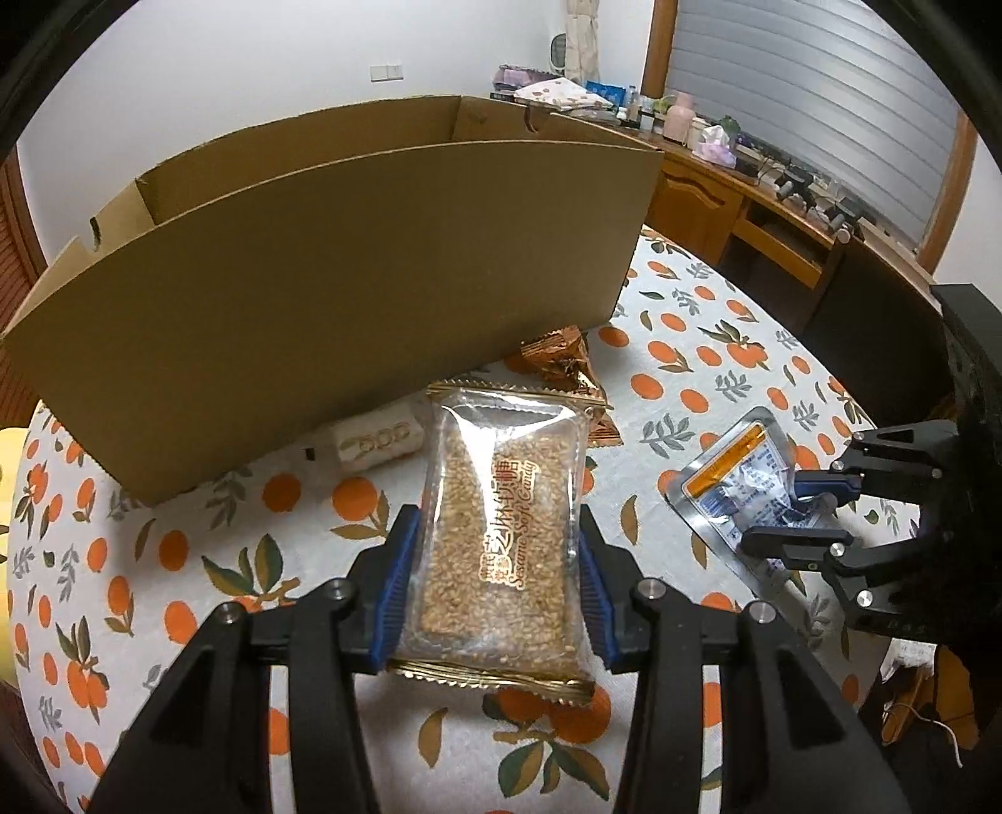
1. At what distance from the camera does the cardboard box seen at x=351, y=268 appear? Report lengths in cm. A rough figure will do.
12
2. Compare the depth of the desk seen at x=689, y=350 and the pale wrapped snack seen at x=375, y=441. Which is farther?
desk
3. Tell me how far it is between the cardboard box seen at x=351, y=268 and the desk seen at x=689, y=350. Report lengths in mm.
218
